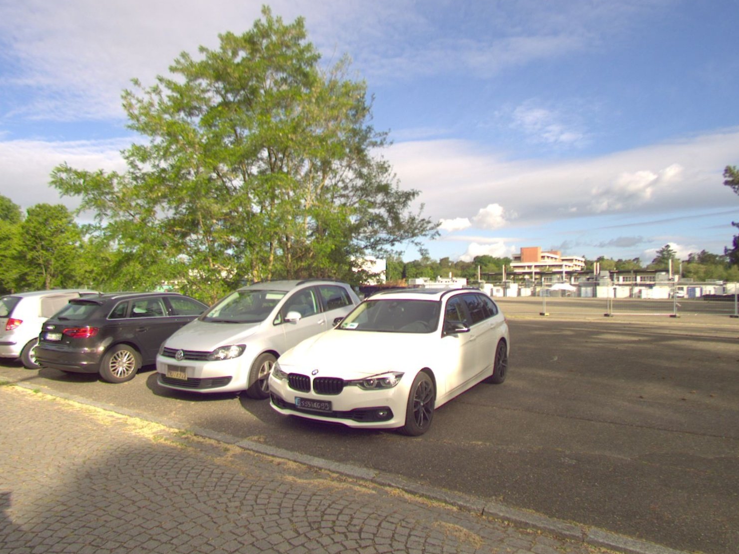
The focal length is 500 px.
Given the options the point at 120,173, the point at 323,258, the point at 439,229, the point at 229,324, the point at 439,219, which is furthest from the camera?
the point at 439,219

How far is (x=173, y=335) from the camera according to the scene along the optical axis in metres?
6.77

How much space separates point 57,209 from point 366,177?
53.6 meters

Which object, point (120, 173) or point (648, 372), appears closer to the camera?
point (648, 372)

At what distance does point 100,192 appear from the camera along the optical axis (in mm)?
13872

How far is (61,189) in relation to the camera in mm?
13713

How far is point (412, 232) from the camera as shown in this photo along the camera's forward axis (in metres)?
19.4

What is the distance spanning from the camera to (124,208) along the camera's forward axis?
13.7m

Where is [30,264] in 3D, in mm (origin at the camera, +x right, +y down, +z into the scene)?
(-44003, -1609, 61917)

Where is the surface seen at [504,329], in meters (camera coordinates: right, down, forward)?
(2.01, 0.77, 7.60)

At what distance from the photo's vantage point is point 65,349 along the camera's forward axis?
24.1 feet

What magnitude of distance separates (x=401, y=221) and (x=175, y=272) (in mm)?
8601

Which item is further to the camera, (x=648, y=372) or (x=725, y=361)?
(x=725, y=361)

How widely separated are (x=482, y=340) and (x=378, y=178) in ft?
53.8

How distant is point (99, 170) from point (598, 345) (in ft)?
43.5

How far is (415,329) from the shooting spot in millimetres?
5748

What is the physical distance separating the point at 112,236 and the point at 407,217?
979cm

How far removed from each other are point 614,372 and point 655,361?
1.27 m

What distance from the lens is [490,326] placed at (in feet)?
23.4

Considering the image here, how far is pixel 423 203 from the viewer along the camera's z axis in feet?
69.9

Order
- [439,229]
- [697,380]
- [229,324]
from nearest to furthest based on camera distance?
1. [229,324]
2. [697,380]
3. [439,229]

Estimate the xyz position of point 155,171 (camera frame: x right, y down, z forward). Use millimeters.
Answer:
(-6365, -3050, 14408)

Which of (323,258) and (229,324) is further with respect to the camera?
(323,258)
